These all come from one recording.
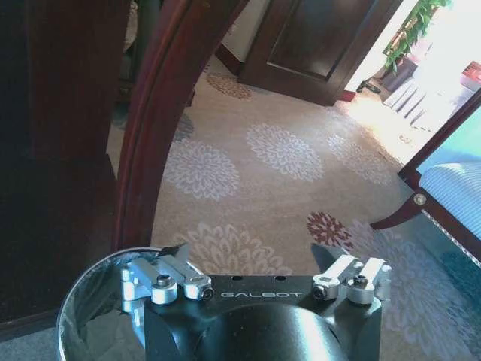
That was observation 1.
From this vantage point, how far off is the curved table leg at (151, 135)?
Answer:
0.45 m from the camera.
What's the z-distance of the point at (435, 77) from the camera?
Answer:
The point at (435, 77) sits about 2.86 m away.
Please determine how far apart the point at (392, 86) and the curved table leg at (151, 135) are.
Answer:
About 4.07 m apart.
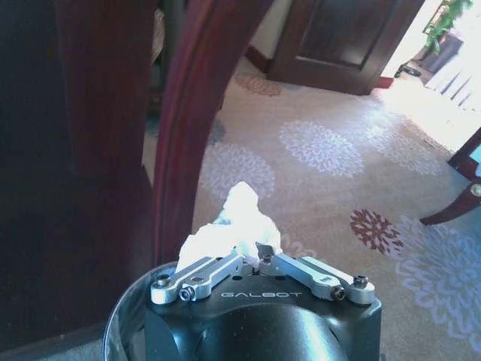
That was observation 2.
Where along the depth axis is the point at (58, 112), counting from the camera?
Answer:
The depth is 0.66 m.
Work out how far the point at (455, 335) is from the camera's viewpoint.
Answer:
It's 0.86 m away.
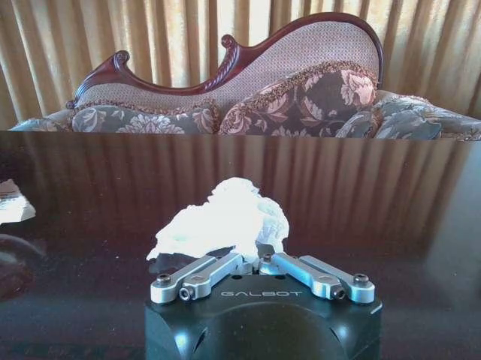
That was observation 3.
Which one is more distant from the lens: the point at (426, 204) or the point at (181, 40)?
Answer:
It would be the point at (181, 40).
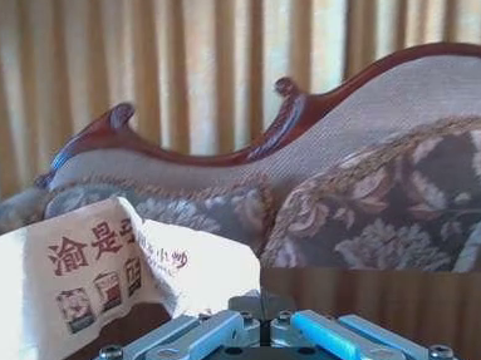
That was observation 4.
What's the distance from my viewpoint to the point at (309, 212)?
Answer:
Roughly 1.41 m from the viewpoint.
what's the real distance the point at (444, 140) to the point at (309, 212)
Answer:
I'd say 0.42 m.
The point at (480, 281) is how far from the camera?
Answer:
0.48 m from the camera.
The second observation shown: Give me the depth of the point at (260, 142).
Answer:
1.32 m from the camera.
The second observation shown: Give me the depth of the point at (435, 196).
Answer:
Close to 1.41 m.
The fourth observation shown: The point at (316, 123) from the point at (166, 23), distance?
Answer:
Around 0.92 m, point to point.
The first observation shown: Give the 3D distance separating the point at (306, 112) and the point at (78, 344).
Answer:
Roughly 1.89 m in a straight line.
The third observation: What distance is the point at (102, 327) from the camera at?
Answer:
Maybe 0.16 m.
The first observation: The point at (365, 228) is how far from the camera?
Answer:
About 1.30 m.
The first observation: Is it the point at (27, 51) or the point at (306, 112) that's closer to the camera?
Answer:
That's the point at (27, 51).
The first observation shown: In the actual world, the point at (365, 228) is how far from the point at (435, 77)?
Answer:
About 2.42 m, straight-line.
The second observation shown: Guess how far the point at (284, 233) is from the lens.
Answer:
The point at (284, 233) sits about 0.96 m away.
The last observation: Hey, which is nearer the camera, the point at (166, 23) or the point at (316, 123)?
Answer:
It's the point at (316, 123).
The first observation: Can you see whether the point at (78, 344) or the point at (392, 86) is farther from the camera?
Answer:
Looks like the point at (392, 86).
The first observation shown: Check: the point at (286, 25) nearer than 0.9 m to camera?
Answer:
No
